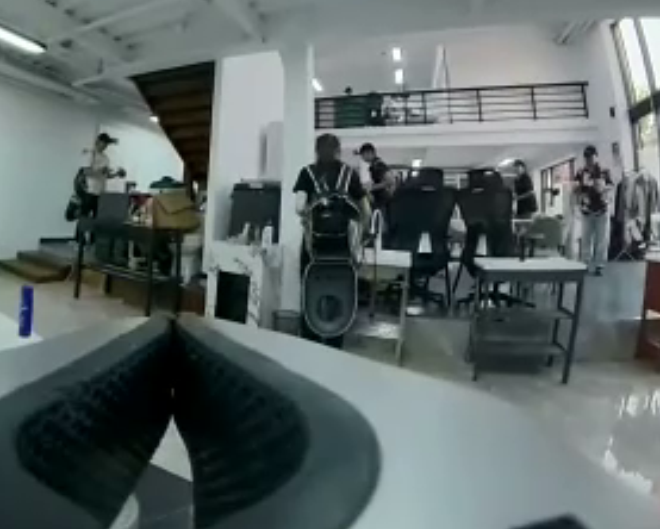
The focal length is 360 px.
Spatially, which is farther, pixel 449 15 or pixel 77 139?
pixel 77 139

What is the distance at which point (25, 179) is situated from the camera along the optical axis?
12.404ft

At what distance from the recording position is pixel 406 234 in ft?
11.11

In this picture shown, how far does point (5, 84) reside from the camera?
303.2 centimetres

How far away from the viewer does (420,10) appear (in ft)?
9.79

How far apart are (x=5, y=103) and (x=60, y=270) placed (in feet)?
8.21

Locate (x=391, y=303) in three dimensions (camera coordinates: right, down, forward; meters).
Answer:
(0.598, 0.383, 3.878)

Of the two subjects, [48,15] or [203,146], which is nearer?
[48,15]

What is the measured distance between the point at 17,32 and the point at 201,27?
2.01 meters

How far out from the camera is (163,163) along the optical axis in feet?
18.23

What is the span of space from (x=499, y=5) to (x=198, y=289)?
13.019 feet

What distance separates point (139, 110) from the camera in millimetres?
5151

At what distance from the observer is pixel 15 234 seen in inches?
152.46

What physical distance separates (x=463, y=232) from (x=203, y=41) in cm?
328.3

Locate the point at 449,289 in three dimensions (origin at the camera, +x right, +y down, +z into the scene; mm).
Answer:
(1152, 266, 3871)

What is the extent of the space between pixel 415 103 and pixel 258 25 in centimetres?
609.2

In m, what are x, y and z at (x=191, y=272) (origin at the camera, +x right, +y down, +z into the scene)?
(-1.441, 0.144, 3.816)

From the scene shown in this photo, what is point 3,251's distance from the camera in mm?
3754

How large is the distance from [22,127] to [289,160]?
12.790 ft

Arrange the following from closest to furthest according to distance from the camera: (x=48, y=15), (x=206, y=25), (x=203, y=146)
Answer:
(x=48, y=15)
(x=206, y=25)
(x=203, y=146)

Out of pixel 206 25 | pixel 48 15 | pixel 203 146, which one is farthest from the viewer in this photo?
pixel 203 146

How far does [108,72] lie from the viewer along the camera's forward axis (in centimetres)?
341.3
